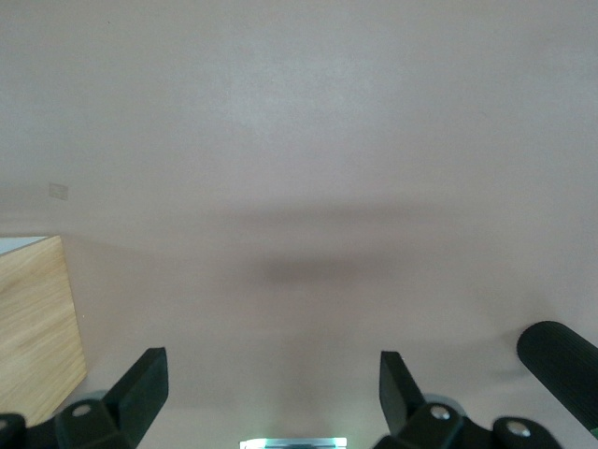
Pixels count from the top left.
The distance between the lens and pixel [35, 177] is 552 mm.
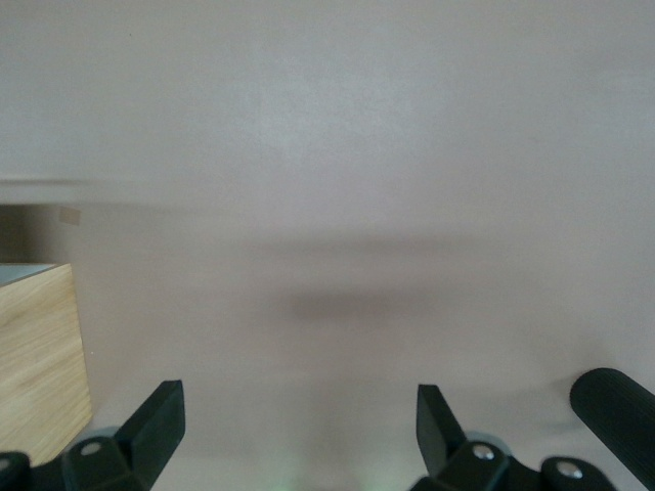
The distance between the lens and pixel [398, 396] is 609 mm.
